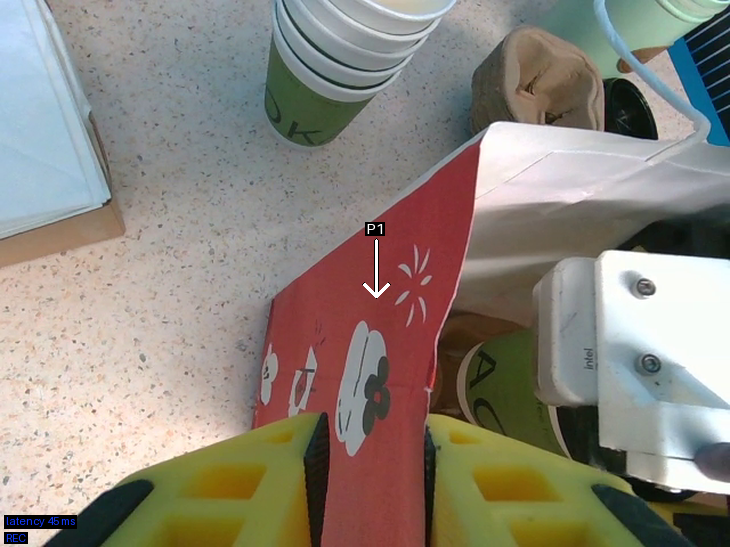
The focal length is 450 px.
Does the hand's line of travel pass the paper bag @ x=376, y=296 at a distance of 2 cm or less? Yes.
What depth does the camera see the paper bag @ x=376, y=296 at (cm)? 12.8
